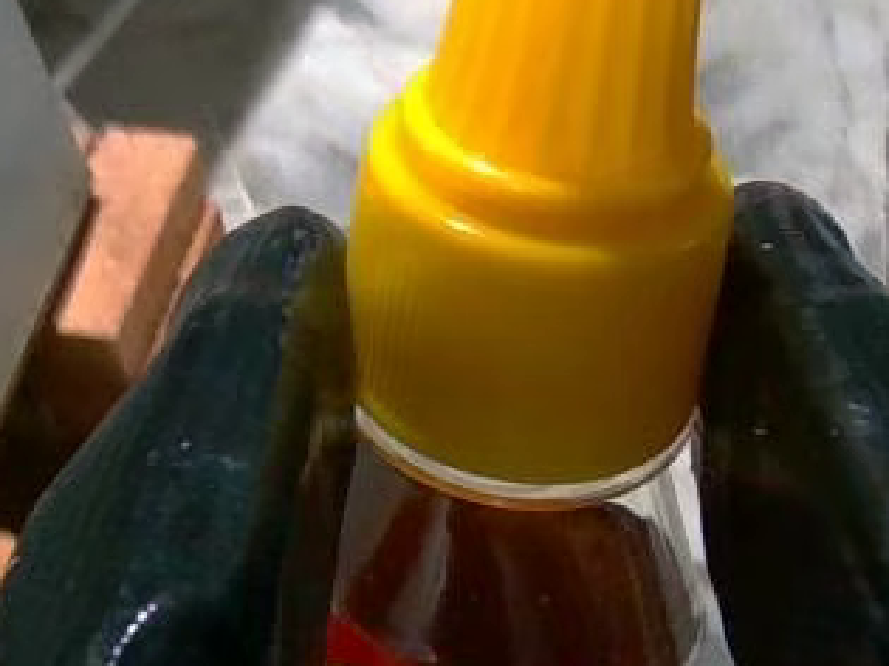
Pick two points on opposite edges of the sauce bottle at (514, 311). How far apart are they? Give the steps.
Physical size ≈ 2.6 cm
Opposite edges: (350, 300), (708, 326)
Size in pixels = sqrt((708 - 350)^2 + (326 - 300)^2) = 359 px
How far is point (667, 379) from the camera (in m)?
0.082
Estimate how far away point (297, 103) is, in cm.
120.7
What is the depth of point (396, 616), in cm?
9.3
